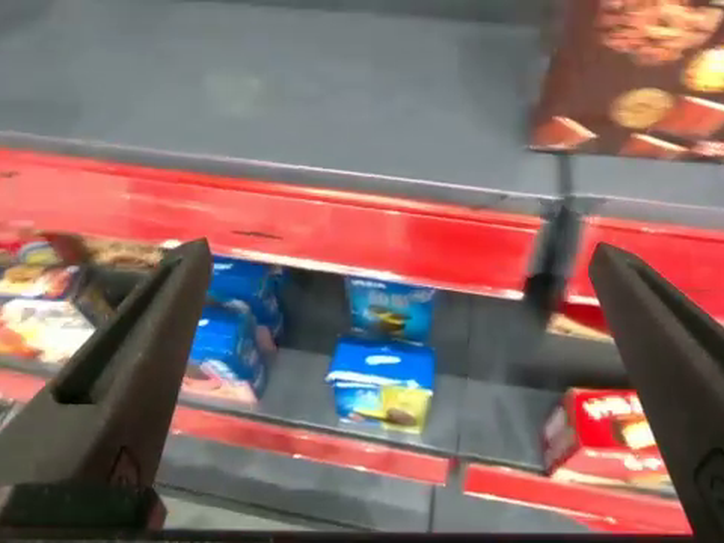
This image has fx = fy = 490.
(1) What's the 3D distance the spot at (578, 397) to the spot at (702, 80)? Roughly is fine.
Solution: Around 0.35 m, point to point.
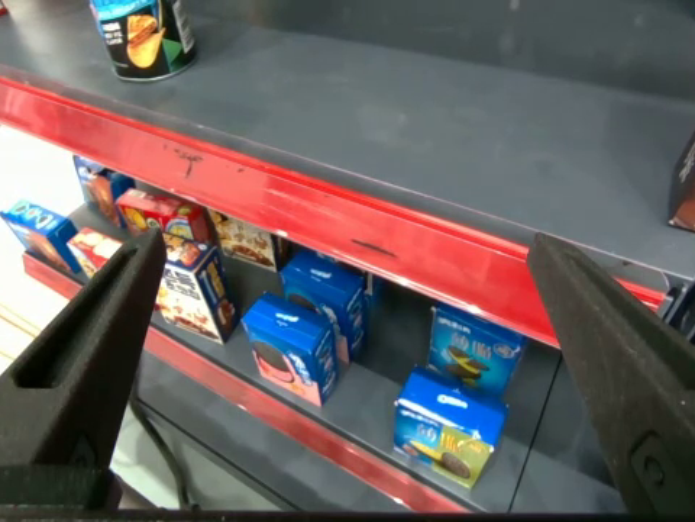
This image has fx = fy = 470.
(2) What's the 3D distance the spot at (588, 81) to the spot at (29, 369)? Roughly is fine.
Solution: Around 0.34 m, point to point.
